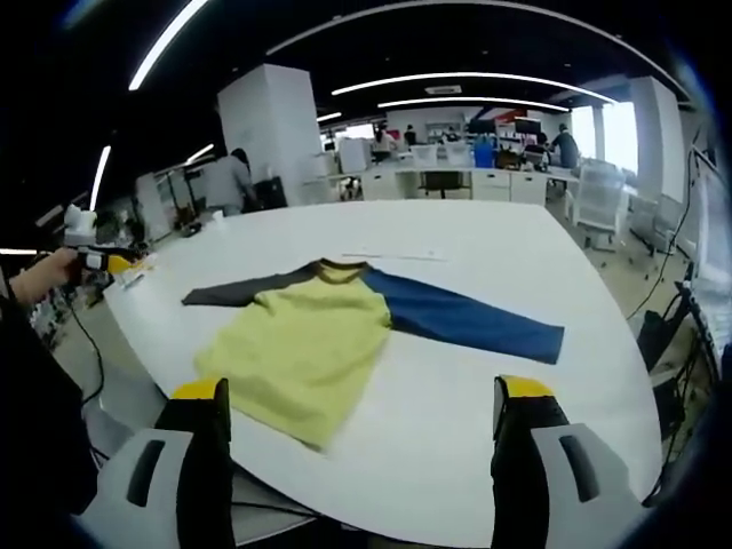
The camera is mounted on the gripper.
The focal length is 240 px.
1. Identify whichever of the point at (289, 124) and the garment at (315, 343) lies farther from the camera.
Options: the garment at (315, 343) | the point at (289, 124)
the point at (289, 124)
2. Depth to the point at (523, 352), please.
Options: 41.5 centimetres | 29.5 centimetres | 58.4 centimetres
29.5 centimetres
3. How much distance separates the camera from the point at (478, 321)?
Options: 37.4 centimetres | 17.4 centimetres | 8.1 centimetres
37.4 centimetres
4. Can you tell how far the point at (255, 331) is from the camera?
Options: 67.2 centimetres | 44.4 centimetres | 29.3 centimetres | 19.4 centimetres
44.4 centimetres
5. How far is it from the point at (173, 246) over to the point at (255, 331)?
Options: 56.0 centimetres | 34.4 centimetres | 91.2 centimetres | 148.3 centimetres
148.3 centimetres
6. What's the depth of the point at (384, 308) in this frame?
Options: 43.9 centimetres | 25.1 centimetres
43.9 centimetres
